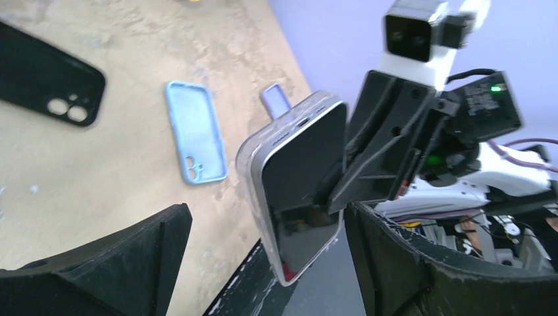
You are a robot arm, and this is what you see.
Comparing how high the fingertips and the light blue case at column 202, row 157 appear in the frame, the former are lower.
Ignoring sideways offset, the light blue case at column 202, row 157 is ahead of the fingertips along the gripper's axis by 20.4 cm.
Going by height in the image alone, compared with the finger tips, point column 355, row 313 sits lower.
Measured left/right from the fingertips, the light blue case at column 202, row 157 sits 11.2 cm to the left.
